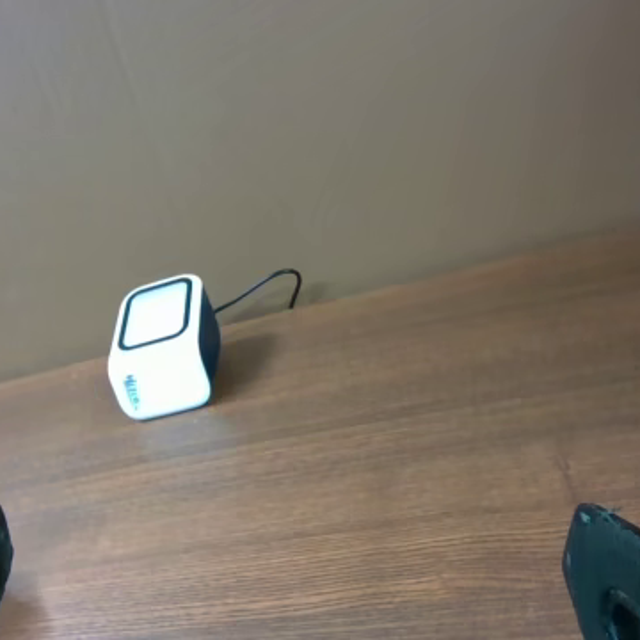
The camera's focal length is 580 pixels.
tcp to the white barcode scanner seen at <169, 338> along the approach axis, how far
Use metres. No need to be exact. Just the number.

0.39

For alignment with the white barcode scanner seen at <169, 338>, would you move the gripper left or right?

left

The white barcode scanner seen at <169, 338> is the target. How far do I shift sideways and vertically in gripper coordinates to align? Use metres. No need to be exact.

left by 0.11, then down by 0.16

